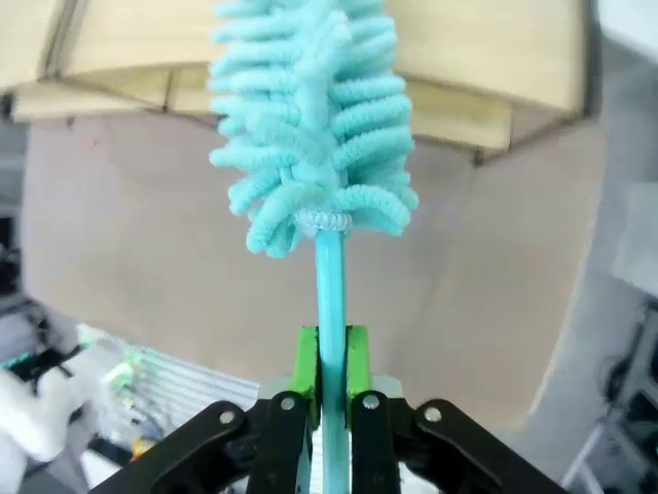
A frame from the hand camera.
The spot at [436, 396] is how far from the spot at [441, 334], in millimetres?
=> ~113 mm
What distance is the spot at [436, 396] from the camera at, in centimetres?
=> Approximately 57.1 cm.
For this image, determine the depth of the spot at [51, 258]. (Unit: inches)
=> Approximately 27.8 in.
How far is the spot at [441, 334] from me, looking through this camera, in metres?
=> The depth is 0.552 m.
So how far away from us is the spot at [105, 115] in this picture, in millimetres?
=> Its depth is about 614 mm.
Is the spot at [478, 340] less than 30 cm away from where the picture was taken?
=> No
